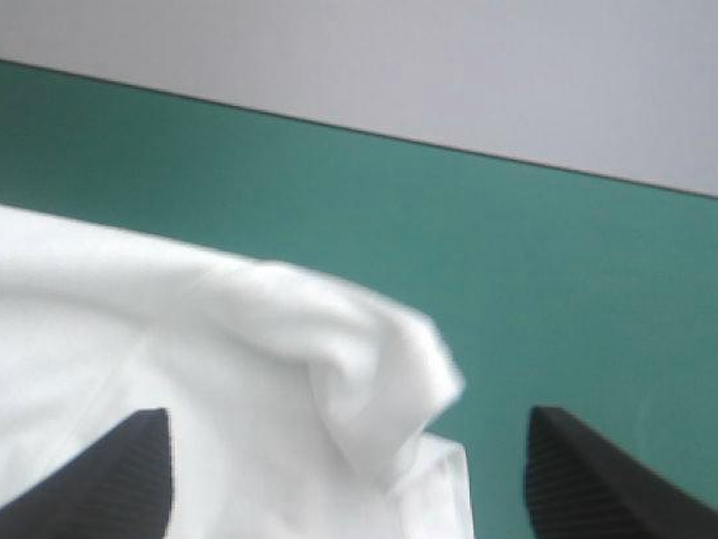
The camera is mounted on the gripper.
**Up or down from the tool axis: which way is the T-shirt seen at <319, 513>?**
Down.

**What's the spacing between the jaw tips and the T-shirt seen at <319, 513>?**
Approximately 14.3 cm.

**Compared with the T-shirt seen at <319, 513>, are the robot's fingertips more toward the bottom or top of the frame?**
Top.

